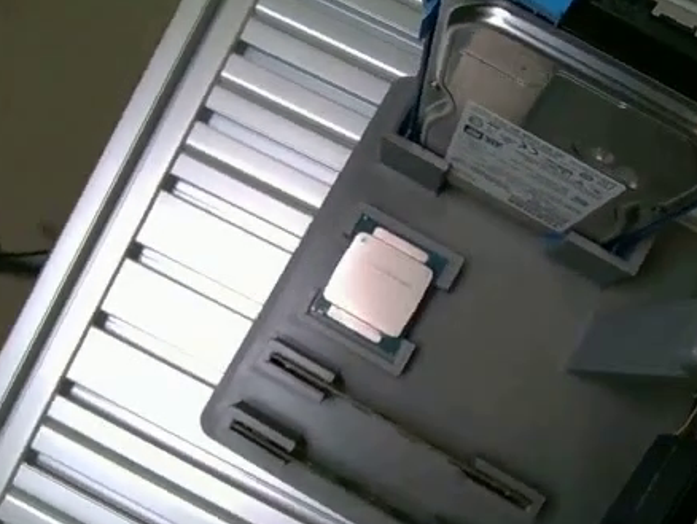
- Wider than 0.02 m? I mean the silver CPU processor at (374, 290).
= yes
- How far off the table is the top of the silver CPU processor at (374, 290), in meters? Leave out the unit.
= 0.024
